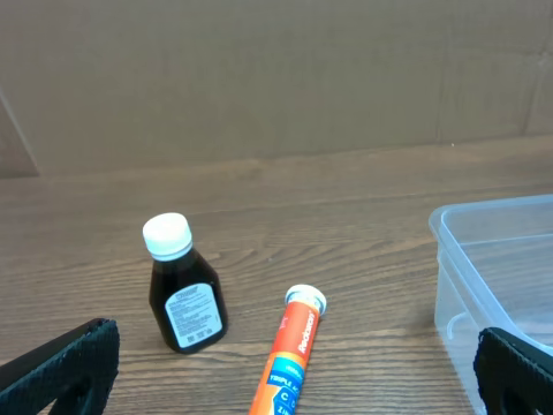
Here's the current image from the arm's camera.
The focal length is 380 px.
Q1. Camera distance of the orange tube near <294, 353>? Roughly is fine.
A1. 25 cm

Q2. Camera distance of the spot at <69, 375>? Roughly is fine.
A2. 8 cm

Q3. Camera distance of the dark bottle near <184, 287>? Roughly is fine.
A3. 27 cm

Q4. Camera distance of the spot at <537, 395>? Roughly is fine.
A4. 7 cm

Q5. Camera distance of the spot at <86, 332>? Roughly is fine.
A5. 8 cm

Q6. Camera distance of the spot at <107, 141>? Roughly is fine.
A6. 61 cm

